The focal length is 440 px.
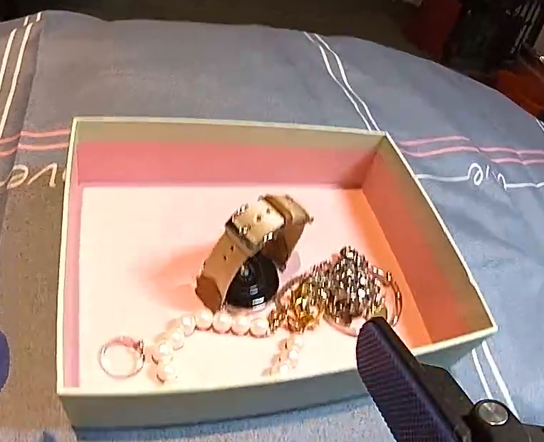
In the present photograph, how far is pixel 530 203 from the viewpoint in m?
0.384

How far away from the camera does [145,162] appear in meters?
0.247

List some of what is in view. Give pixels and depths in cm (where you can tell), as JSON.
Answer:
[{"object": "watch", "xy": [255, 255]}, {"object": "shallow open box", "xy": [276, 412], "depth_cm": 18.9}, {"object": "silver ring", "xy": [121, 355]}]

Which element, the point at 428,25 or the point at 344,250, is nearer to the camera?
the point at 344,250

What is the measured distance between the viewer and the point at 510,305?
28.0cm

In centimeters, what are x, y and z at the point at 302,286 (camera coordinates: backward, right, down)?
(-24.0, 1.7, 3.6)

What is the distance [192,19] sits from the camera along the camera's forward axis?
160.0cm

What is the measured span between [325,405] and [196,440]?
0.210 ft

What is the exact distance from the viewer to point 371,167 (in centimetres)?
30.1

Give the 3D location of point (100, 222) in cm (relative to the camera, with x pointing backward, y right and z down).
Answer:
(-23.2, -9.5, 0.1)

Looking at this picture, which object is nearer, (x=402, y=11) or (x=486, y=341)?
(x=486, y=341)

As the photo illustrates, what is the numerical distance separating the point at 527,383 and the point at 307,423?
161mm

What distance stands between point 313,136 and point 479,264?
15.6 centimetres

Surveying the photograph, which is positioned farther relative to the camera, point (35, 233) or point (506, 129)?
point (506, 129)

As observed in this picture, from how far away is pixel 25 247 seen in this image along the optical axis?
0.210 metres

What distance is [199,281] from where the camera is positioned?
0.213m

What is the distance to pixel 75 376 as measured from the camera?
0.534 feet

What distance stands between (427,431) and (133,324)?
15.6 centimetres
